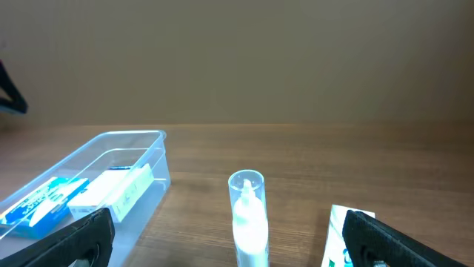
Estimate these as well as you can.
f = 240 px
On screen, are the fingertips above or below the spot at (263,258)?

Above

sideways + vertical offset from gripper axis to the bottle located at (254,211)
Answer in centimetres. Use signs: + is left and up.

-1.5, -6.6

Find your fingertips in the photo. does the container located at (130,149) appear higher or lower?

Higher

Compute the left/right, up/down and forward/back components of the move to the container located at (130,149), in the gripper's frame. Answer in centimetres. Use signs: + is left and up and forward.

18.4, -13.0, 29.6

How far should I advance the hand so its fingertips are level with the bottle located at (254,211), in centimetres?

7.7

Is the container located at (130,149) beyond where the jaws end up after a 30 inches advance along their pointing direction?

No

